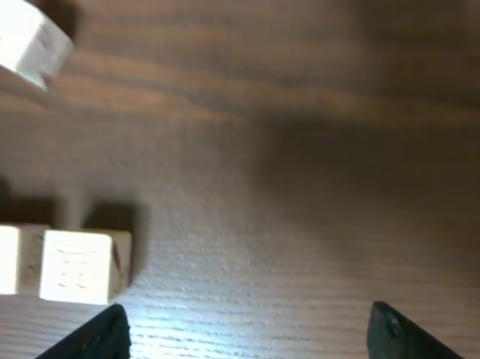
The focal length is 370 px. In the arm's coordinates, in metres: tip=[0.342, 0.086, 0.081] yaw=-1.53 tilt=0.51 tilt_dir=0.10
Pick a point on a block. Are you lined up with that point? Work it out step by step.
Block: pixel (85, 259)
Going straight down, the gripper lands at: (248, 286)
Gap right in the image: about -0.070 m
Gap up in the image: about 0.015 m
Image right, in the arm's axes = (cos(yaw), sin(yaw)) = (cos(-1.53), sin(-1.53)) = (0.041, -0.999)
Image up, in the arm's axes = (-sin(yaw), cos(yaw)) = (0.999, 0.041)
Move = gap right * image right + gap up * image up = -0.070 * (0.041, -0.999) + 0.015 * (0.999, 0.041) = (0.012, 0.071) m
New position = tip + move = (0.342, 0.086) + (0.012, 0.071) = (0.354, 0.157) m
Distance to move = sqrt(0.012^2 + 0.071^2) = 0.072 m
Lined up (within 0.02 m)? 0.072 >= 0.02, so no
